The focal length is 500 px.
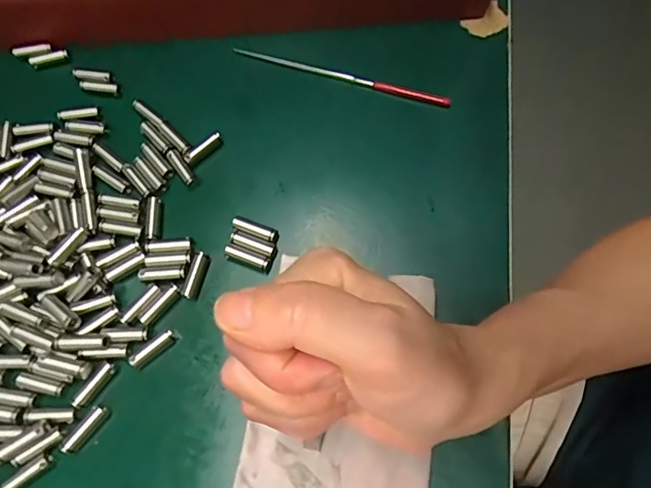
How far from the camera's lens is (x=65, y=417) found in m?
0.244

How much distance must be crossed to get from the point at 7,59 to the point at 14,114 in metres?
0.043

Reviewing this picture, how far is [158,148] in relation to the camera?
29.2 cm

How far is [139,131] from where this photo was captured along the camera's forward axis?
298mm

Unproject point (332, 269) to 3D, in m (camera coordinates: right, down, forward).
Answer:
(0.002, 0.008, 0.165)

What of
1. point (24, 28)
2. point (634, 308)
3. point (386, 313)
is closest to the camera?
point (386, 313)

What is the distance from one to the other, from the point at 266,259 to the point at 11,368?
0.139 meters

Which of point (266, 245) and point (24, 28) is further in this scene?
point (24, 28)

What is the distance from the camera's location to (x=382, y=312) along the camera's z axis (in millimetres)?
146

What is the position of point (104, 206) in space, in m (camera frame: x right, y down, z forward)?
(-0.123, -0.021, 0.281)

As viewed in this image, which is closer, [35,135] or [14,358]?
[14,358]

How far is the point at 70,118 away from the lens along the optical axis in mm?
302

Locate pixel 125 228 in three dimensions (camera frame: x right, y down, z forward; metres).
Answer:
(-0.109, -0.008, 0.276)

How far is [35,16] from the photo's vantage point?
0.318 meters

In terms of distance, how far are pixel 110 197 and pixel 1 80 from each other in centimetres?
11.6

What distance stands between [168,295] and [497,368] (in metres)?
0.167

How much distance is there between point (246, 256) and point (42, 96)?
17.0 centimetres

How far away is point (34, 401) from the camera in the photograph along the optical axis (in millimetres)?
249

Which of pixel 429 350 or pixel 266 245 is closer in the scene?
pixel 429 350

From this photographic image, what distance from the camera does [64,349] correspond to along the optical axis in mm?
251

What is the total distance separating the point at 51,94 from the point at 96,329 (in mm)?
154

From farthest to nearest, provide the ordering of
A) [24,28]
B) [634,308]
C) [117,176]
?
[24,28] > [117,176] > [634,308]

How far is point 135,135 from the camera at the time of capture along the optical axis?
0.298 metres
